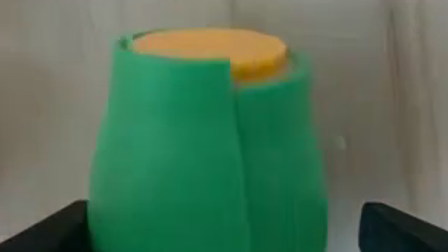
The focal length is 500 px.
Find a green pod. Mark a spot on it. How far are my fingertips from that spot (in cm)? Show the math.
Where the fingertips would meet: pixel (231, 223), depth ≈ 11.0 cm
Green pod: pixel (206, 177), depth ≈ 8.2 cm
Forward = object depth - fingertip depth = 8.2 - 11.0 = -2.8 cm
Right of the fingertips ≈ -0.7 cm
Down from the fingertips ≈ -1.2 cm
Total distance = √(forward² + right² + down²) = √((-2.8)² + (-0.7)² + (-1.2)²) = 3.1 cm
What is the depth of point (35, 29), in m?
0.115
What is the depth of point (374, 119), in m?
0.119
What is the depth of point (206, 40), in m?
0.097
